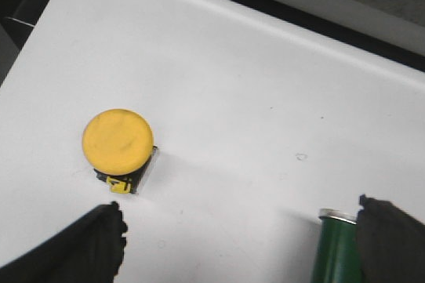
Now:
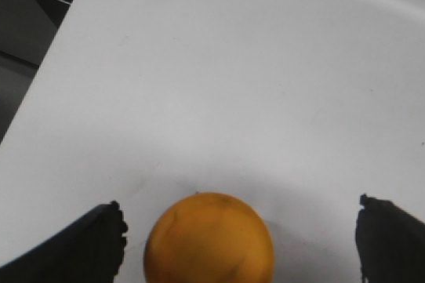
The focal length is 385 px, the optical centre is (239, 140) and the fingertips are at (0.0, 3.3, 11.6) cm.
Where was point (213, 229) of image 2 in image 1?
[119, 124]
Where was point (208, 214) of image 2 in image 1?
[116, 117]
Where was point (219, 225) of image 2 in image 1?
[122, 122]
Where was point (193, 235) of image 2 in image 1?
[108, 127]
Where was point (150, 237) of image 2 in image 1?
[84, 131]
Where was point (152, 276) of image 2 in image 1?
[86, 147]
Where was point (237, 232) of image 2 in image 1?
[132, 125]
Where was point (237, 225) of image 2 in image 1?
[132, 122]
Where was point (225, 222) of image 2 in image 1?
[125, 120]
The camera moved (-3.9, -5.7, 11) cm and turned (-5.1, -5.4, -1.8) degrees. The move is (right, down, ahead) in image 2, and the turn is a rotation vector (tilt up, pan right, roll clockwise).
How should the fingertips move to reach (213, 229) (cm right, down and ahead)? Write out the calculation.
Match in image 1: (119, 124)
Lens distortion: small
With the camera's turn undone = (119, 124) rotated by (5.1, 5.4, 1.8) degrees = (158, 87)
Shift in y = 87 - 229 = -142 px
Pixels from centre = 87 - 140 = -53 px
Depth = (focal length * move down - pixels from centre * move ahead) / shift = (385 * (-5.7) - (-53) * 11) / (-142) = (-2194.5 - (-583)) / (-142) = -1611.5 / (-142) = 11.3 cm
Right of the camera = (x - centre x) * depth / focal length = (213 - 239) * 11.3 / 385 = -0.8 cm
Down from the camera = (y - centre y) * depth / focal length = (229 - 140) * 11.3 / 385 = 2.6 cm
From the fingertips = (right, down, depth) - fingertips = (-0.8, 2.6, 11.3) - (0.0, 3.3, 11.6) = (-0.8, -0.7, -0.3) cm
If I closed now, would that point be between the fingertips? yes
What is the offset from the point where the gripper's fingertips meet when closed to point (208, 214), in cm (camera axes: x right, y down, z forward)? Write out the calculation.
Match in image 1: (116, 117)
Lens distortion: small
With the camera's turn undone = (116, 117) rotated by (5.1, 5.4, 1.8) degrees = (155, 80)
Shift in y = 80 - 214 = -134 px
Pixels from centre = 80 - 140 = -60 px
Depth = (focal length * move down - pixels from centre * move ahead) / shift = (385 * (-5.7) - (-60) * 11) / (-134) = (-2194.5 - (-660)) / (-134) = -1534.5 / (-134) = 11.5 cm
Right of the camera = (x - centre x) * depth / focal length = (208 - 239) * 11.5 / 385 = -0.9 cm
Down from the camera = (y - centre y) * depth / focal length = (214 - 140) * 11.5 / 385 = 2.2 cm
From the fingertips = (right, down, depth) - fingertips = (-0.9, 2.2, 11.5) - (0.0, 3.3, 11.6) = (-0.9, -1.1, -0.1) cm
If I closed now, would that point be between the fingertips? maybe
